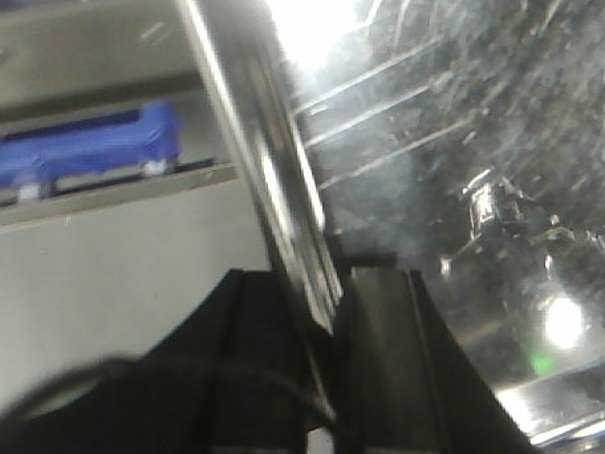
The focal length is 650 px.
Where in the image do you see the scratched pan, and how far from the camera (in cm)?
[527,85], 14.2 cm

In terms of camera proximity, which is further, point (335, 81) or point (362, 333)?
point (335, 81)

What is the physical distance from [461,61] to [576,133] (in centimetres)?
3.6

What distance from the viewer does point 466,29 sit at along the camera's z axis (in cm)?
13.3

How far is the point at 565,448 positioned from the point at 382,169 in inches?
4.48

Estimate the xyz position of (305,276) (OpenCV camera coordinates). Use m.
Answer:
(0.001, 0.009, 0.114)

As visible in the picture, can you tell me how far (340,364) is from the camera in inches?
3.88

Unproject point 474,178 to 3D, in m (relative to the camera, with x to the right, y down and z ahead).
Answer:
(0.039, -0.011, 0.150)

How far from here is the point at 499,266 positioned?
16.3 cm

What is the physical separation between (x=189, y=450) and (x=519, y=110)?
0.108 meters

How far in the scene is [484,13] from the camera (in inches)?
5.22

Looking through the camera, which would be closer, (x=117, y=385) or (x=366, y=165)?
(x=117, y=385)

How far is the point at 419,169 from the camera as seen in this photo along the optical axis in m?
0.146

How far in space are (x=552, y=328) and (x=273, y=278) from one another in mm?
97

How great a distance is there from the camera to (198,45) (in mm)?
109

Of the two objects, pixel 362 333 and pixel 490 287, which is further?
pixel 490 287

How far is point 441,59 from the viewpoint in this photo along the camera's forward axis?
13.5 cm

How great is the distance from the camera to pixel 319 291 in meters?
0.126
